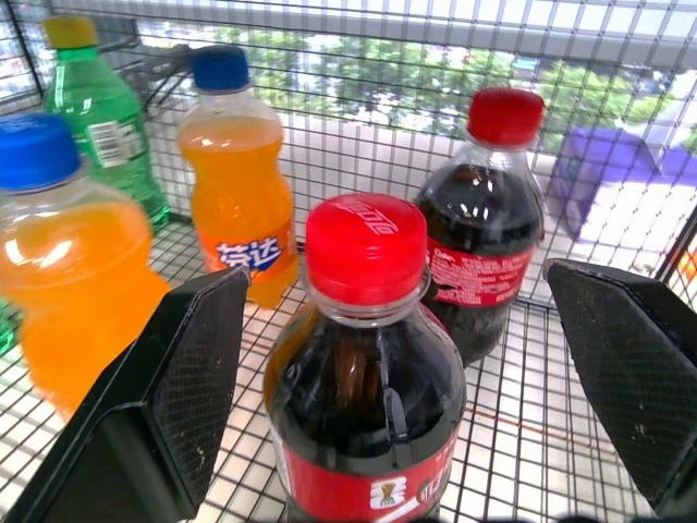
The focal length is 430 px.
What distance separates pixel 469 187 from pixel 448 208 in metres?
0.014

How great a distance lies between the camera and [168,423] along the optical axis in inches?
2.43

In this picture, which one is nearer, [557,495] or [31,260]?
[31,260]

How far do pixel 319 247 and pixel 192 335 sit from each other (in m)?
0.039

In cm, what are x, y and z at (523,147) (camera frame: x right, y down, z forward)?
(8.6, -5.4, 20.2)

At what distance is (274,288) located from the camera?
1.017ft

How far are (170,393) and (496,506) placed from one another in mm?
220

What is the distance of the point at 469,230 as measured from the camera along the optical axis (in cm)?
20.7

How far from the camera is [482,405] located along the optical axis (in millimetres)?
267

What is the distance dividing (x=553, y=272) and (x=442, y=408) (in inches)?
1.94

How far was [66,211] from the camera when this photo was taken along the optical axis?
0.476 feet

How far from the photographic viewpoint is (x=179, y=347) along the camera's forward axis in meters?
0.065

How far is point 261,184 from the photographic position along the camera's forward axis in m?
0.264

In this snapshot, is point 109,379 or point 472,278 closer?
point 109,379

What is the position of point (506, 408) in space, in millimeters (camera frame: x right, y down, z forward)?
(103, 92, 267)

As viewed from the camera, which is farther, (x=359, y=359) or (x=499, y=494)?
(x=499, y=494)

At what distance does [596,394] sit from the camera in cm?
8.3

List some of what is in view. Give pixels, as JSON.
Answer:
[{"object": "cola bottle", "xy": [364, 404]}]
